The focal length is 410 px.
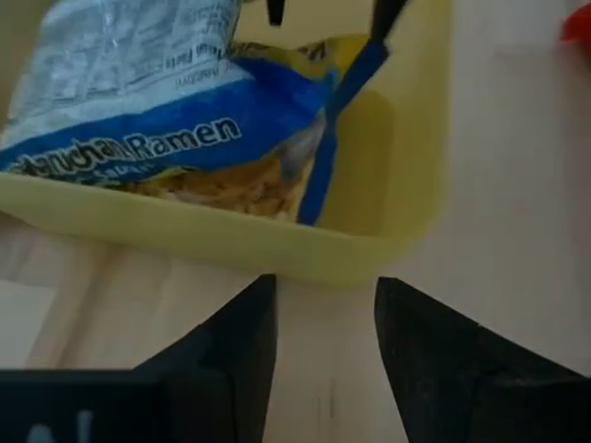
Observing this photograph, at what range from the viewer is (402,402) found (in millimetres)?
87

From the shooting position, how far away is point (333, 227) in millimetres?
177

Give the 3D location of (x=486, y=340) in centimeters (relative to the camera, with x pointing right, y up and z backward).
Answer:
(3.2, -2.0, -6.8)

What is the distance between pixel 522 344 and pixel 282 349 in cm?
9.2

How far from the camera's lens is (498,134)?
0.198 m

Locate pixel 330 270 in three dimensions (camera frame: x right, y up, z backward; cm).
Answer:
(1.3, -1.8, -14.7)

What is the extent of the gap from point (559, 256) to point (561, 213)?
0.021 meters

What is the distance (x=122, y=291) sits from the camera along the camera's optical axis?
0.167 metres

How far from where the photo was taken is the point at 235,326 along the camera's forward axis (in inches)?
2.88

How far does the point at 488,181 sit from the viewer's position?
7.35 inches

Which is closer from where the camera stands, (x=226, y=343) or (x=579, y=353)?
(x=226, y=343)

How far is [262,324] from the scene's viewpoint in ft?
0.255

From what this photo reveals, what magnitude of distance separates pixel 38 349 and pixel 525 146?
23.2cm

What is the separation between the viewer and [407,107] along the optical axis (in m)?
0.205

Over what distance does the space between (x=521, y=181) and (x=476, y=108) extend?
45 millimetres

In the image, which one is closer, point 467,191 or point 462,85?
point 467,191

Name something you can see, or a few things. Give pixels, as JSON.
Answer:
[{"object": "blue-and-yellow Maruchan packet", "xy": [161, 116]}]

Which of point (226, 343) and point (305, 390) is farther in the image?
point (305, 390)
